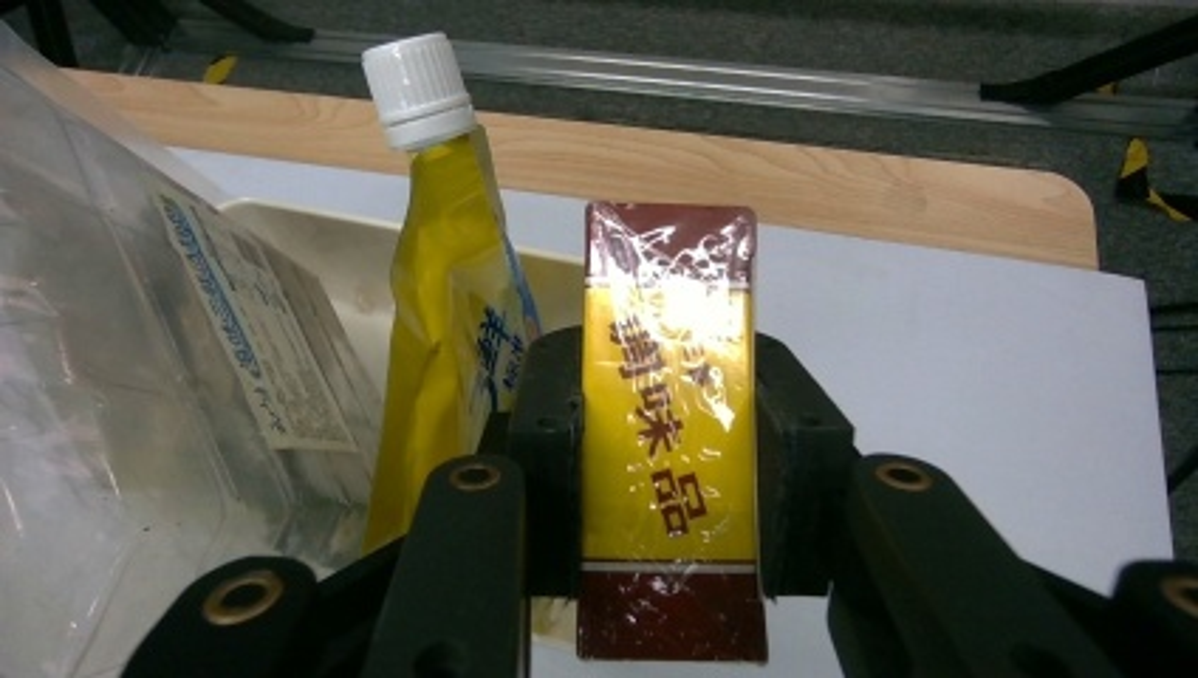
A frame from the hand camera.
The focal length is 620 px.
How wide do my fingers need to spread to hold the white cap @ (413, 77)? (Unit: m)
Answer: About 0.017 metres
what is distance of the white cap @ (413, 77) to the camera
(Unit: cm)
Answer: About 12.3 centimetres
